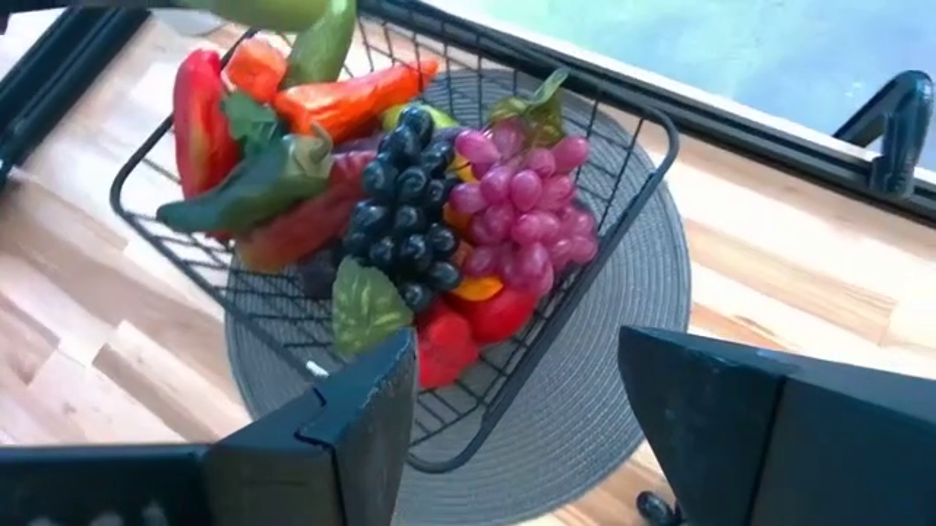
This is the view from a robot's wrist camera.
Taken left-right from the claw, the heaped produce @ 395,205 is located 5 cm to the left.
